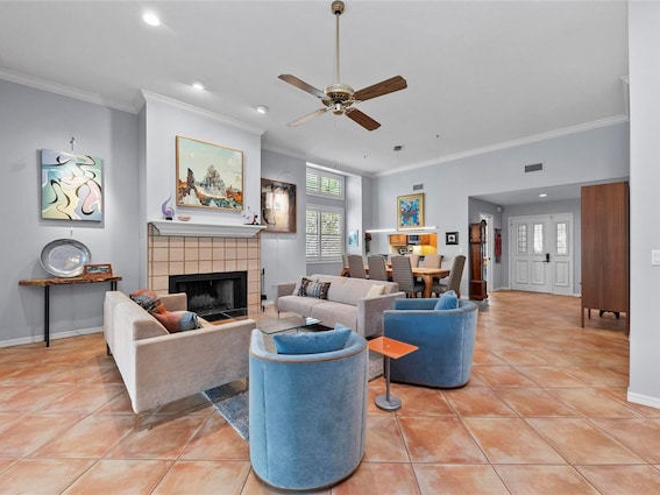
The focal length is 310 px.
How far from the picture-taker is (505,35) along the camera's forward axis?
312 cm

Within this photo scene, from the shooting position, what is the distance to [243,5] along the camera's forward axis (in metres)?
2.76

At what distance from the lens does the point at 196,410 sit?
2.33 meters

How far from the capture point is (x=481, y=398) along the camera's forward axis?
245 centimetres

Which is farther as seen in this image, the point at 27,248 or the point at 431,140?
the point at 431,140

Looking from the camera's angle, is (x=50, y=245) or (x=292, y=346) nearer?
(x=292, y=346)

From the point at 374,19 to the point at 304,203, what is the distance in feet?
14.7

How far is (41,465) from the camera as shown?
5.76 feet

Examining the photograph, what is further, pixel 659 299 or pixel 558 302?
pixel 558 302

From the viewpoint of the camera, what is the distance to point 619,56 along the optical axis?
3.44 m

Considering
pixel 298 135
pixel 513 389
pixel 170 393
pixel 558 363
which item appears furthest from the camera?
pixel 298 135

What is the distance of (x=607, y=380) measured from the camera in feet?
9.03

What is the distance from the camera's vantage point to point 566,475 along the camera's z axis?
1619 millimetres

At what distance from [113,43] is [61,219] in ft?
7.58

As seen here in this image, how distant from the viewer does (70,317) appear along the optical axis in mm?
4217

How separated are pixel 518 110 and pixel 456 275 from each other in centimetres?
288

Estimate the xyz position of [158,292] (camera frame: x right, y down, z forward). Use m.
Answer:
(-2.43, 0.65, 4.50)

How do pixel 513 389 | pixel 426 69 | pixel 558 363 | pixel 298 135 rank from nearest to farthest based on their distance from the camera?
pixel 513 389, pixel 558 363, pixel 426 69, pixel 298 135

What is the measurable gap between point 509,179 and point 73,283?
755cm

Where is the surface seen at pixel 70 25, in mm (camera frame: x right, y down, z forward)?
(-2491, -2137, 3044)

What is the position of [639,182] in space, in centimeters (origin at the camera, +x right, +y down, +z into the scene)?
(236, -50, 235)

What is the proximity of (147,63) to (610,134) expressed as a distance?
6.96 meters

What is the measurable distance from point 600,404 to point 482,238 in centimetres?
498
